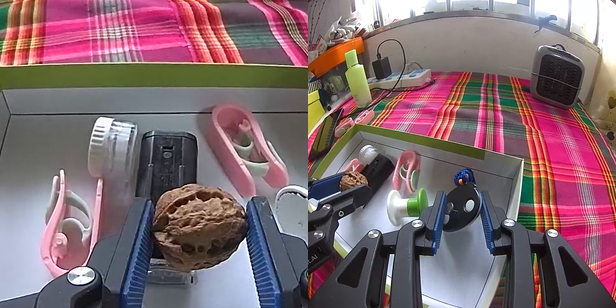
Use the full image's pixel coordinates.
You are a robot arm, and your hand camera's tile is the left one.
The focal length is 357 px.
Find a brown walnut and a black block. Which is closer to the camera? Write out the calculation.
Brown walnut: at (199, 225), depth ≈ 10.3 cm
Black block: at (167, 167), depth ≈ 14.6 cm
Comparison: 10.3 < 14.6
Closer to the camera: brown walnut
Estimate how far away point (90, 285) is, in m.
0.075
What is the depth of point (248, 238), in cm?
10.9
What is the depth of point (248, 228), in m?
0.109
